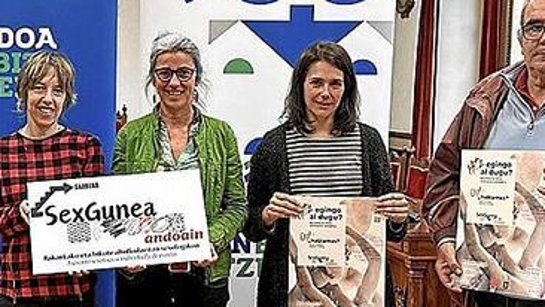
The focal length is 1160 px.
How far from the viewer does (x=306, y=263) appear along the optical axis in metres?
3.34

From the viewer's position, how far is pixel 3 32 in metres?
3.96

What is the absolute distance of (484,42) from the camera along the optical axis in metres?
8.33

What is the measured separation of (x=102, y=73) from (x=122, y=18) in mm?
6630

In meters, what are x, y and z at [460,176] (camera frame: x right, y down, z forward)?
(0.51, 0.07, 3.27)

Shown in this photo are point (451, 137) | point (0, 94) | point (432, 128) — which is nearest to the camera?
point (451, 137)

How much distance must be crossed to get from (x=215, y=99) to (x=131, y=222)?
1055mm

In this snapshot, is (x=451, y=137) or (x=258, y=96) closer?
(x=451, y=137)

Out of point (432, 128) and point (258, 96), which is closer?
point (258, 96)

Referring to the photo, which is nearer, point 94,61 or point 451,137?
point 451,137

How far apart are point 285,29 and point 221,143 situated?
903 millimetres

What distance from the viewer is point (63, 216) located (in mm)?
3209

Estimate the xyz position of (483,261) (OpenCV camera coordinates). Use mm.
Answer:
(555, 288, 3151)

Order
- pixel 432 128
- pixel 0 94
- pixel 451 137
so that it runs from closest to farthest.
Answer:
pixel 451 137, pixel 0 94, pixel 432 128

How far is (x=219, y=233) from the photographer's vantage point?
3.32m

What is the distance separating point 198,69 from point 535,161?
965mm

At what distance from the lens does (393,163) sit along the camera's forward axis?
31.0 ft

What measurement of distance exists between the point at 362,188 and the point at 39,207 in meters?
0.92

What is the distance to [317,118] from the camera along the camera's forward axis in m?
3.39

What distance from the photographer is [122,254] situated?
127 inches

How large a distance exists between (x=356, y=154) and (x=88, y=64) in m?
1.13

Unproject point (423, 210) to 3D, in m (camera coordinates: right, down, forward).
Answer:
(0.43, 0.17, 3.43)

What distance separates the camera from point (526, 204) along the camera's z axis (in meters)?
3.07
